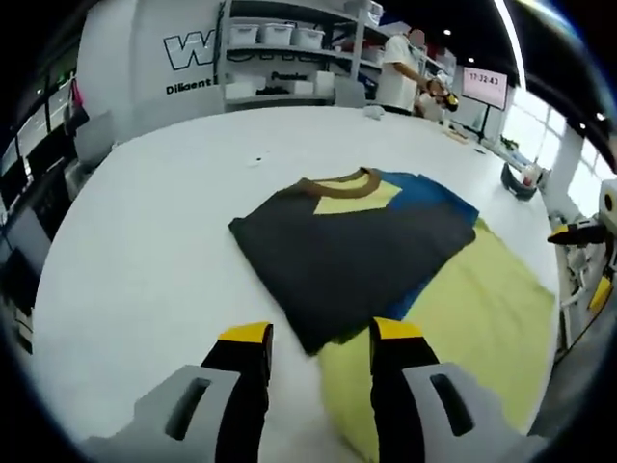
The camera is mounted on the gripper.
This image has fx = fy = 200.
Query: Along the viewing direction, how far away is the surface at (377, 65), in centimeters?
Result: The depth is 194.9 centimeters.
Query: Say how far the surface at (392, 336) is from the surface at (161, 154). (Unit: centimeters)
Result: roughly 54.7 centimeters
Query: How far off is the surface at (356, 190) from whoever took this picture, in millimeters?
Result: The camera is 282 millimeters from the surface at (356, 190).
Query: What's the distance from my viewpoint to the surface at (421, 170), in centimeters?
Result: The camera is 39.8 centimeters from the surface at (421, 170).
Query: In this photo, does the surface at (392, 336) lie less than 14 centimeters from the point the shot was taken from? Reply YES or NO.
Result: YES.
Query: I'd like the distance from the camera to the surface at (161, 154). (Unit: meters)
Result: 0.369 meters, roughly.
